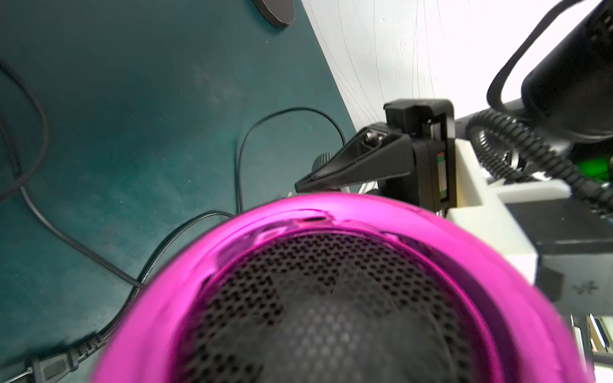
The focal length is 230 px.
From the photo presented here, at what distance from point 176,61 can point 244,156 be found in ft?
0.487

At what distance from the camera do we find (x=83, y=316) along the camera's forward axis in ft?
0.683

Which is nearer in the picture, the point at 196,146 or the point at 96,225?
the point at 96,225

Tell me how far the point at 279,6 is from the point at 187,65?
10.80 inches

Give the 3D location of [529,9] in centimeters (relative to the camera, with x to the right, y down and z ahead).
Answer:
(45.7, -35.0, 45.4)

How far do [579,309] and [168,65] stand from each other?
15.97 inches

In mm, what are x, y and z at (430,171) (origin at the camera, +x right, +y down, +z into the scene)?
(77, -12, 141)

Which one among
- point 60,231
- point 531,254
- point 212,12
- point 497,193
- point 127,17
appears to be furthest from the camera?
point 212,12

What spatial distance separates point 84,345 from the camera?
0.205 m

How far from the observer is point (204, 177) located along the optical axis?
0.313m

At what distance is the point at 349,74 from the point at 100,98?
23.82 inches

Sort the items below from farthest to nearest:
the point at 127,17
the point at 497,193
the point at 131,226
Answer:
1. the point at 127,17
2. the point at 131,226
3. the point at 497,193

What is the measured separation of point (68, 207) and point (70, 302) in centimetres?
7.8

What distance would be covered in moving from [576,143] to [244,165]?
0.348 m

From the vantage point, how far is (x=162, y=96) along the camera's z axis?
0.288 meters

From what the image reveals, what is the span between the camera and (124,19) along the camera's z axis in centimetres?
27.0

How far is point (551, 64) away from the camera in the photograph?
14.0cm

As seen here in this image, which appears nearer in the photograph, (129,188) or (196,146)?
(129,188)

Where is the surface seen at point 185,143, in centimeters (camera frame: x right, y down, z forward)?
(-15.7, -5.8, 29.9)

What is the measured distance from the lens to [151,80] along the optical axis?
0.925 feet

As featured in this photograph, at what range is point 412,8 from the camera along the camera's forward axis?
0.537 meters

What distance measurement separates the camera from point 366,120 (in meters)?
0.727

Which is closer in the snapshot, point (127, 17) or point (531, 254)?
point (531, 254)
